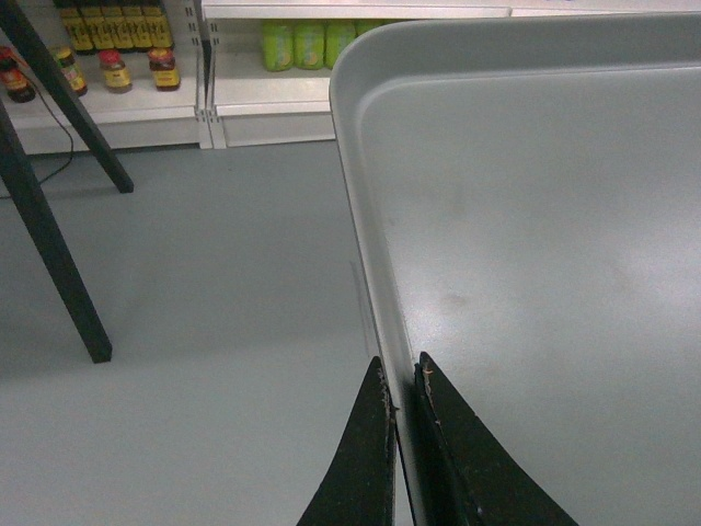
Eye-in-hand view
Q: Need to know if point [458, 414] is further from the camera than point [651, 221]. Yes or no?
A: No
Q: how far apart point [96, 23] and point [458, 414]
No need to be exact. Use a full sentence.
A: A string stretched from point [96, 23] to point [458, 414] would measure 174cm.
Q: I want to know how far point [418, 272] is from point [651, 221]. No need to be exact. Use a full sentence.
A: Point [418, 272] and point [651, 221] are 7cm apart.
